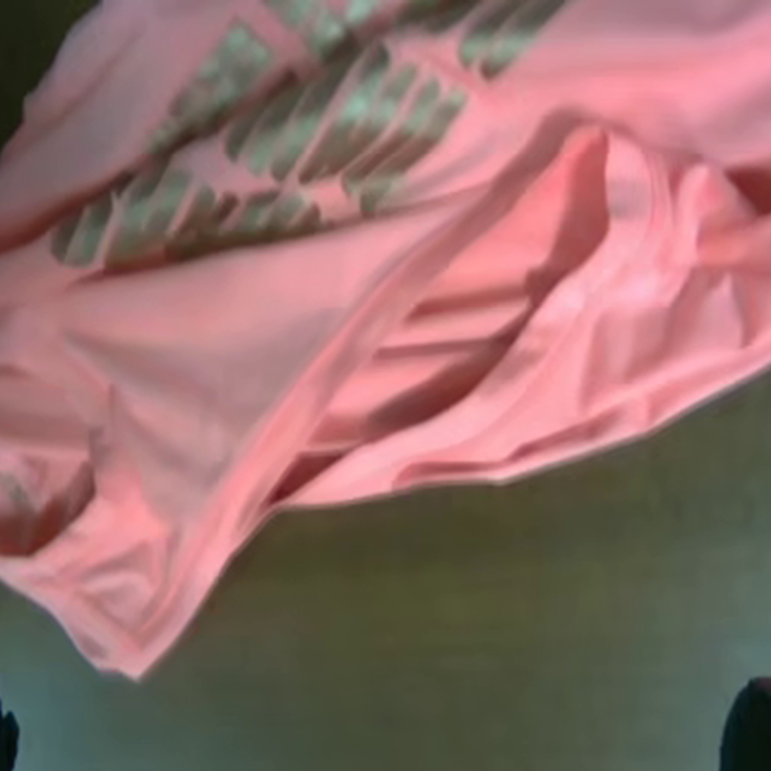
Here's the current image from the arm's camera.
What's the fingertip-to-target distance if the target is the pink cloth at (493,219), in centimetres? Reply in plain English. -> My estimate: 24.5 cm.
